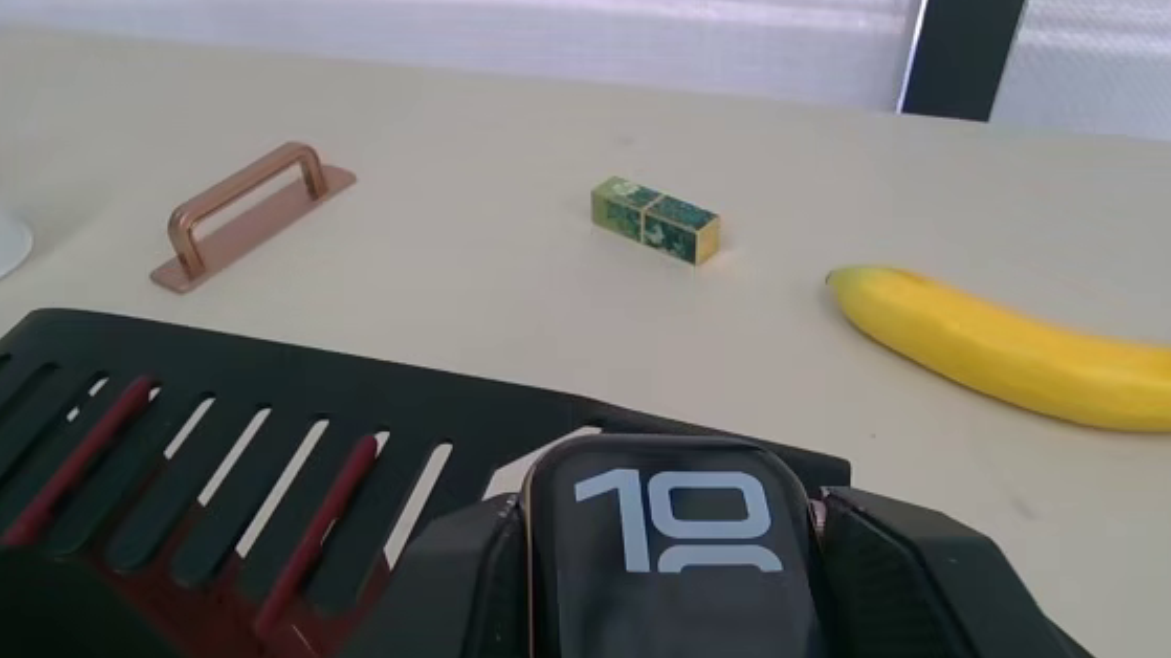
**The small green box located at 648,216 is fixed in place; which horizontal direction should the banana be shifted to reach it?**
left

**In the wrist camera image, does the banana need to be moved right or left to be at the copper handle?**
left

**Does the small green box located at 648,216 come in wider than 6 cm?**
No

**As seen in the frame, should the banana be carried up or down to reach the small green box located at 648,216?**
up

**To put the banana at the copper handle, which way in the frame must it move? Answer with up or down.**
up

